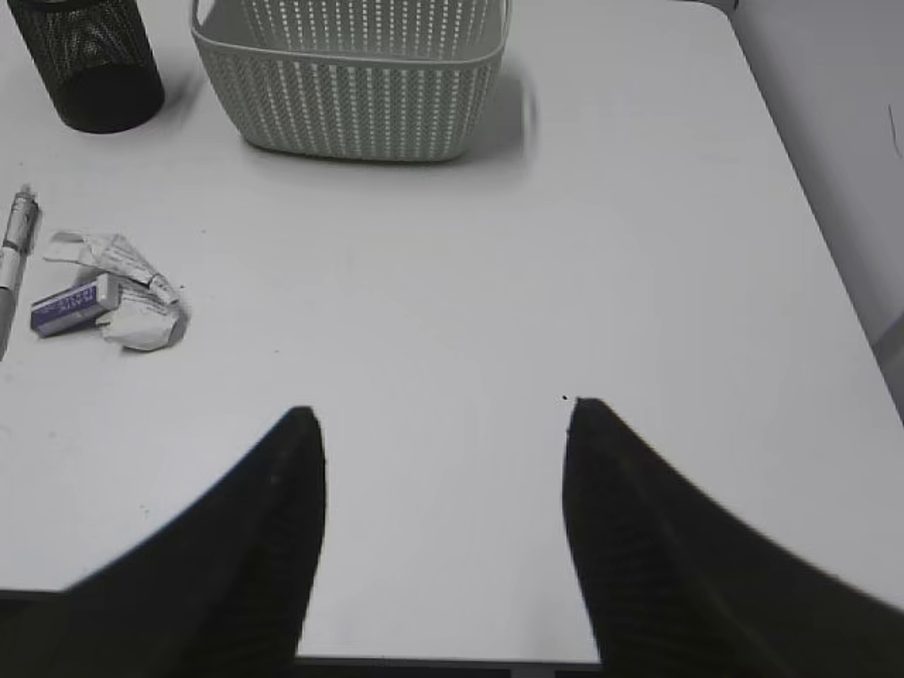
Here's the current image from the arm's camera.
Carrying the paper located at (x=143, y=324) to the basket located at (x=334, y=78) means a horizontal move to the right in the frame.
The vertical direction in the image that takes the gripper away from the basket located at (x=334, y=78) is down.
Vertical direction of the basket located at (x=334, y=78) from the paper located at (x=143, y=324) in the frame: up
